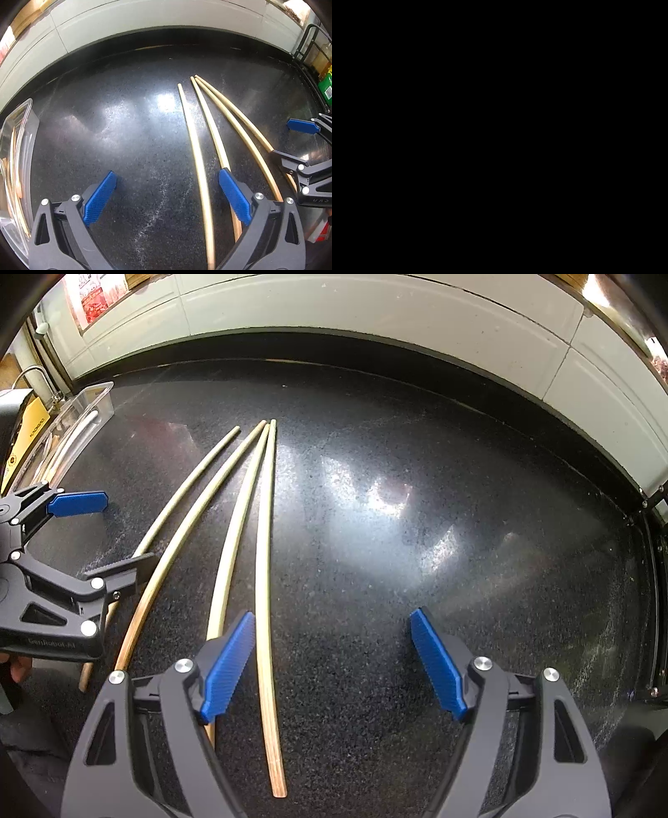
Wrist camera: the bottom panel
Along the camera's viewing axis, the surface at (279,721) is 10.1cm out.
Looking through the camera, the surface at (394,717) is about 10.2cm away.
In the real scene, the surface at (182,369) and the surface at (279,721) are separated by 41.1cm, point to point.
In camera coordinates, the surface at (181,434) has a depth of 18.1cm.
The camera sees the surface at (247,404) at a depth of 19.3cm.
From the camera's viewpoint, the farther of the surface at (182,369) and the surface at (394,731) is the surface at (182,369).
